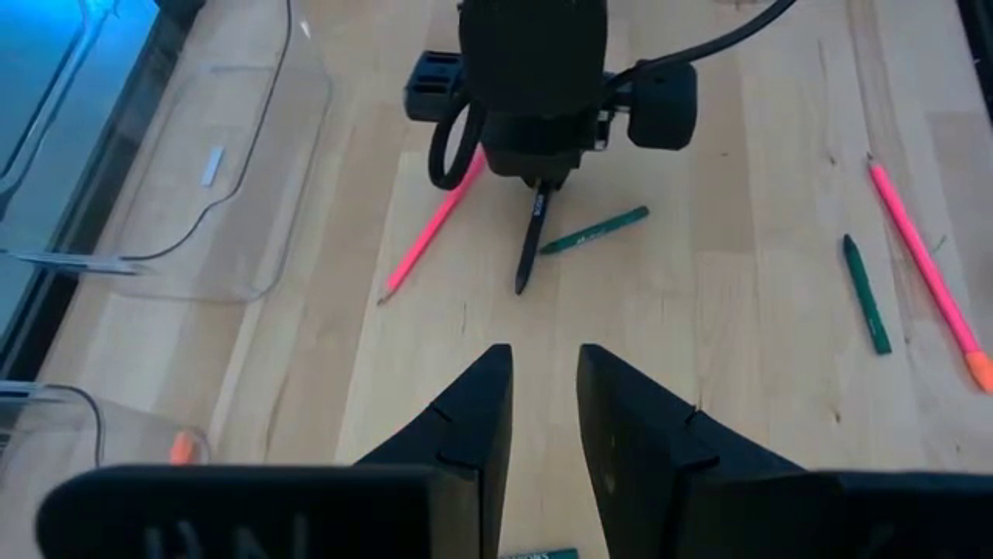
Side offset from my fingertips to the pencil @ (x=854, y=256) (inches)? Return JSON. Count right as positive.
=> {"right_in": 9.7}
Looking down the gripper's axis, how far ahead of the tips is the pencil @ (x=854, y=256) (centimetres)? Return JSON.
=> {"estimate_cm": 25.1}
